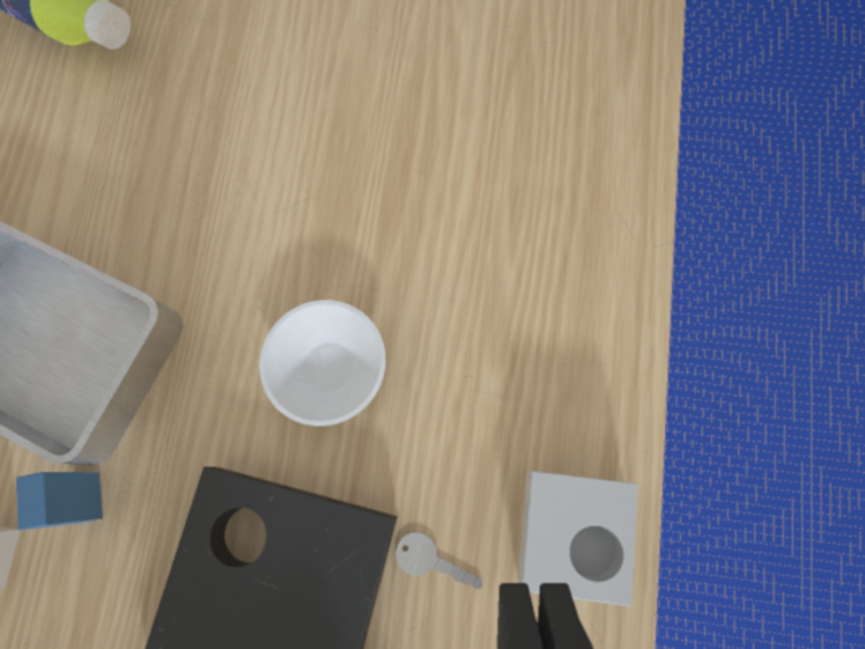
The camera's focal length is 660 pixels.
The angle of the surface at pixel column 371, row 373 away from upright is 48 deg.
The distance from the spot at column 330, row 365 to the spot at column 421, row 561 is 137mm.
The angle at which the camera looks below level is 76 deg.
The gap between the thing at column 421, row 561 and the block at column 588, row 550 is 22mm.
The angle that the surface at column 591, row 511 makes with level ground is 0 deg.
